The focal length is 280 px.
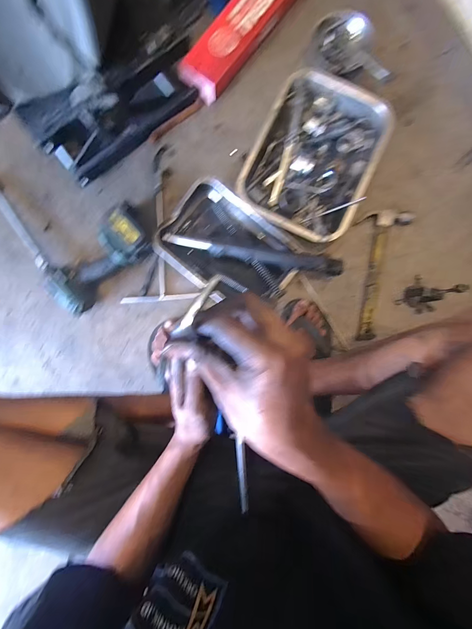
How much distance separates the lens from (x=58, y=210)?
2.298 feet

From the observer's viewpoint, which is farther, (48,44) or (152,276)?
(152,276)

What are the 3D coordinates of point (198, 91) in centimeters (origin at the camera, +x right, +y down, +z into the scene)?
(-9.3, -55.1, 69.8)

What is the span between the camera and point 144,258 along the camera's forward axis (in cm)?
69.0

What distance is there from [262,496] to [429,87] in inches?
40.21

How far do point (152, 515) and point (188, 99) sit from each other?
0.855m

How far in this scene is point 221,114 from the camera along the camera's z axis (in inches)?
27.78

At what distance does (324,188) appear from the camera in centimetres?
67.7

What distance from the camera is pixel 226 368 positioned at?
20.3 centimetres

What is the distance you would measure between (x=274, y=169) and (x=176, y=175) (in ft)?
0.794

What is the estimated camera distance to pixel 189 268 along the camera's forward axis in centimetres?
64.2

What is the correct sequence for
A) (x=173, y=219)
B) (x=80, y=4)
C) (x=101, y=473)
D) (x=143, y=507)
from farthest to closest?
(x=173, y=219) > (x=80, y=4) > (x=101, y=473) > (x=143, y=507)

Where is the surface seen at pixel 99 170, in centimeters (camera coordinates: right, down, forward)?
(-33.2, -34.9, 68.6)

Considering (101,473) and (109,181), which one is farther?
(109,181)

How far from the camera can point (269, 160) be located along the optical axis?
67.6 centimetres

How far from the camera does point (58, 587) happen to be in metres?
0.283

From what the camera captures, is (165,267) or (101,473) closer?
(101,473)

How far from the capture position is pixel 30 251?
2.180 ft

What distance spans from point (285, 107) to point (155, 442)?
2.565 feet

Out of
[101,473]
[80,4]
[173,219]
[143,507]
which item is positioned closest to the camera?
[143,507]

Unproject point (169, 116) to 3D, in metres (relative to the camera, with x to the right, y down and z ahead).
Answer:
(-0.165, -0.493, 0.704)

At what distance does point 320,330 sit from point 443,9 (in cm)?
97.2

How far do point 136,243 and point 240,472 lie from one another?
50.5 centimetres
